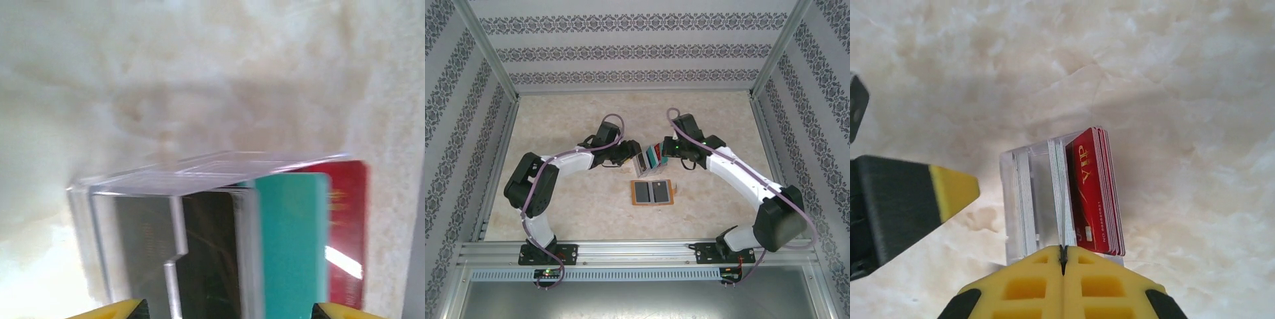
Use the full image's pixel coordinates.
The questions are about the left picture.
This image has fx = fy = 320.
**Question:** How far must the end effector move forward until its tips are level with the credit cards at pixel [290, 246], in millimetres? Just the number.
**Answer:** 50

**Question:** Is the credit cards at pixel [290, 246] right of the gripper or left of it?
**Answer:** right

